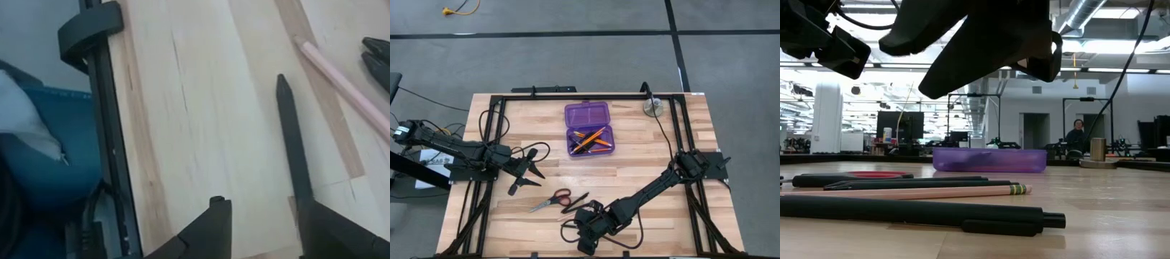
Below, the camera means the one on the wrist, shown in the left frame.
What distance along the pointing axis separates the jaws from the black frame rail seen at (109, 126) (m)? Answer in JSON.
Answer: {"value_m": 0.118}
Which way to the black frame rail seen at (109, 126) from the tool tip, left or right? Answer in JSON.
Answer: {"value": "left"}
